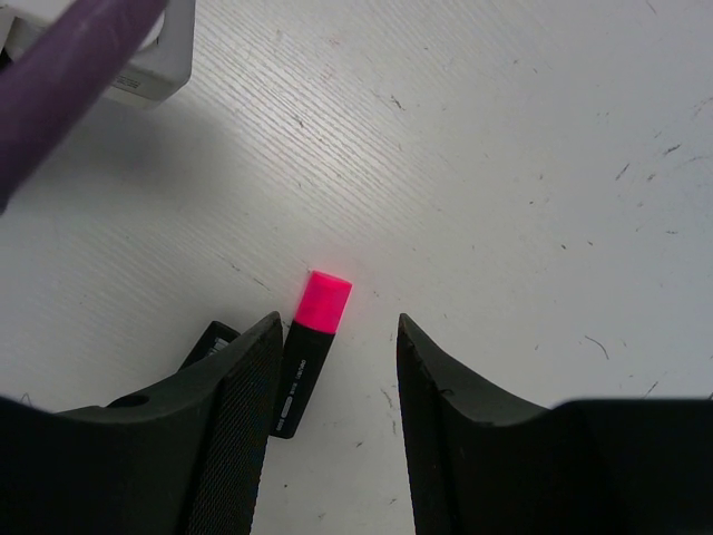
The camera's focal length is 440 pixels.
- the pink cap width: 26 mm
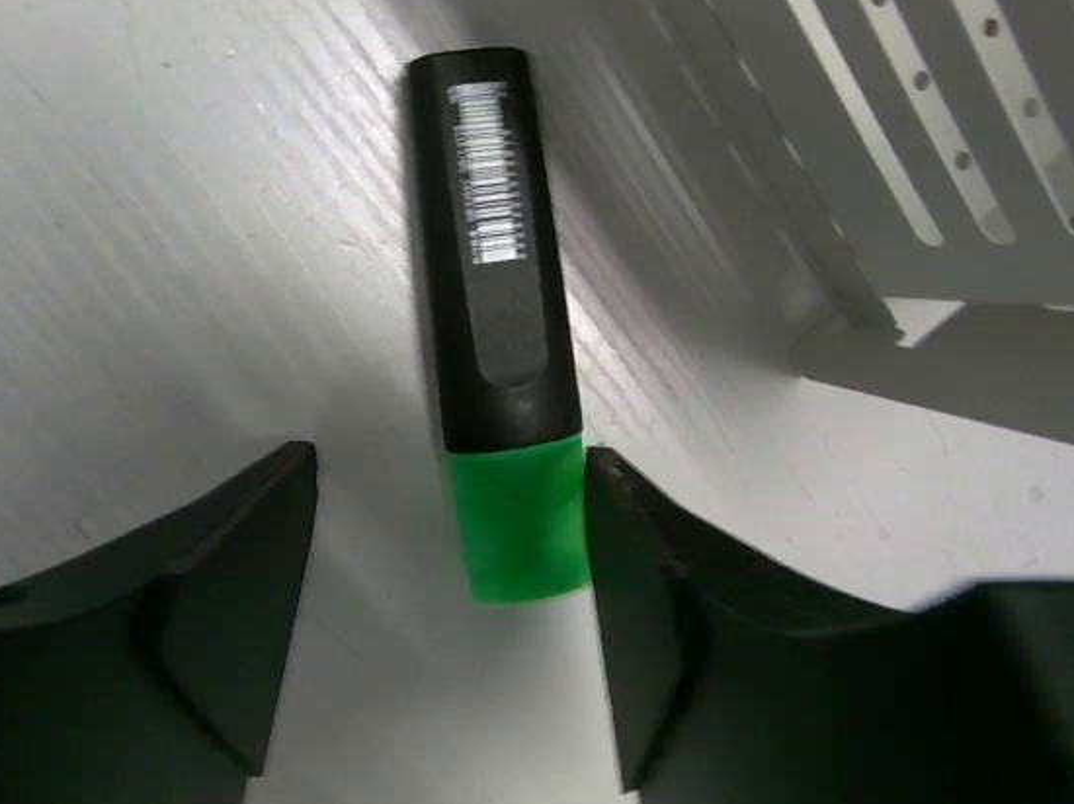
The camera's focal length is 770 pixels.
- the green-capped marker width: 26 mm
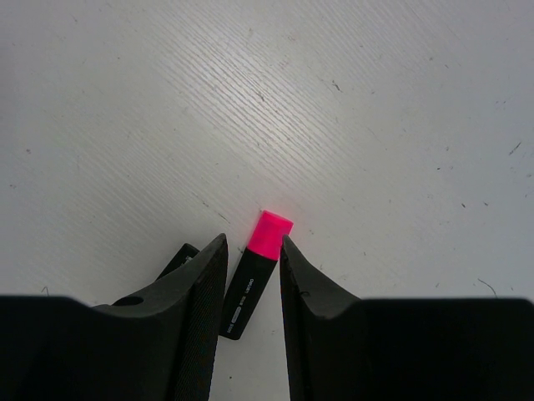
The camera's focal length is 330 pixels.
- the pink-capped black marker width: 26 mm
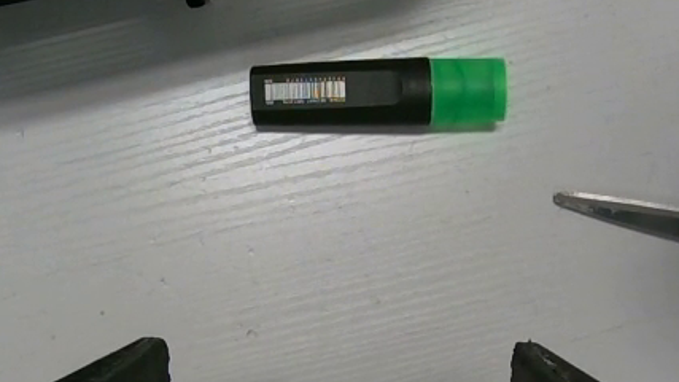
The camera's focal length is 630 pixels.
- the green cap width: 31 mm
